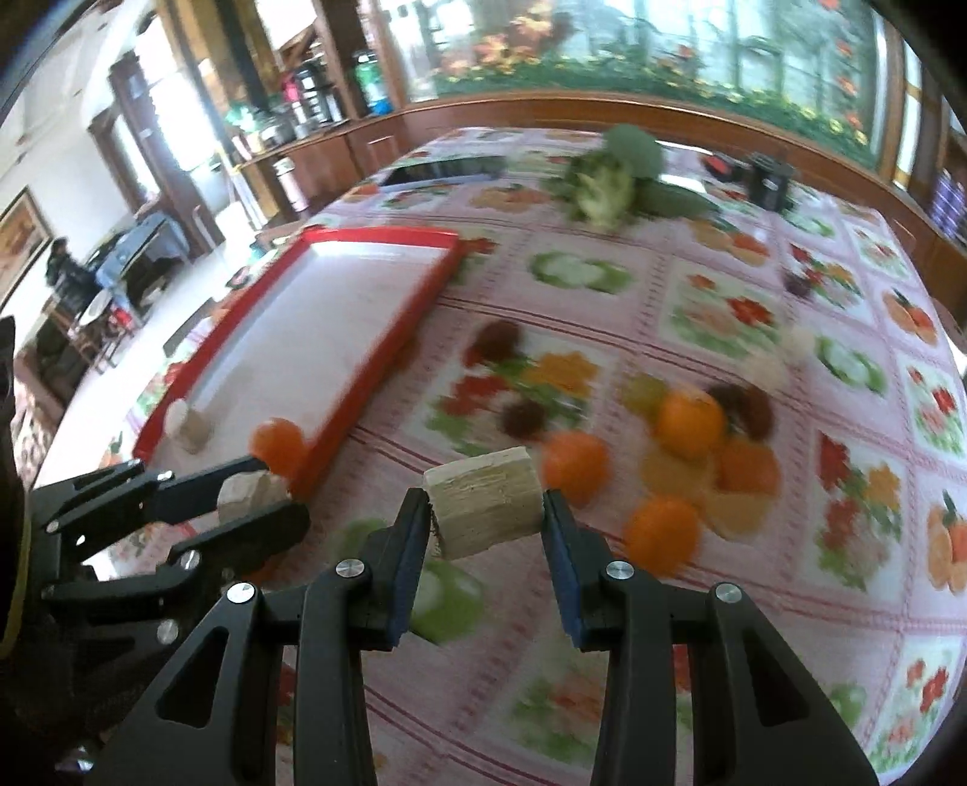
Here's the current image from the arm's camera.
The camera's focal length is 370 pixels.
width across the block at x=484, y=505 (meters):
0.034
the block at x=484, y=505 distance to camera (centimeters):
11.1
